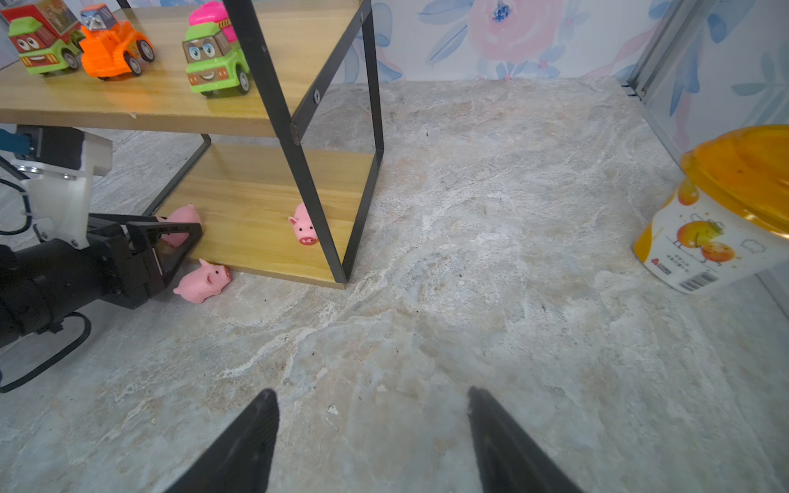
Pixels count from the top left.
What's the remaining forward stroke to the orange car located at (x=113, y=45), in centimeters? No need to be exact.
around 17 cm
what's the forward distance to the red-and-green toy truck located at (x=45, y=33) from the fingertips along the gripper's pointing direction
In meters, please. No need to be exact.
around 0.19 m
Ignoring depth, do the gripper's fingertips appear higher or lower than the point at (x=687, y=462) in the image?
higher
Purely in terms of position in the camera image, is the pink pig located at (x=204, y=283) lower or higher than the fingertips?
higher
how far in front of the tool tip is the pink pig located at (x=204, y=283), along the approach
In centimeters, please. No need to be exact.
around 17 cm
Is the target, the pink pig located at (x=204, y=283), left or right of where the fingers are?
left
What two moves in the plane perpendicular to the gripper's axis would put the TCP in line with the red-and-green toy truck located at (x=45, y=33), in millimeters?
left: 235 mm, up: 127 mm
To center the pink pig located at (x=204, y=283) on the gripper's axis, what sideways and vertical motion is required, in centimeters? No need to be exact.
left: 17 cm, down: 7 cm
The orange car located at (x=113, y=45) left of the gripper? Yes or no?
yes
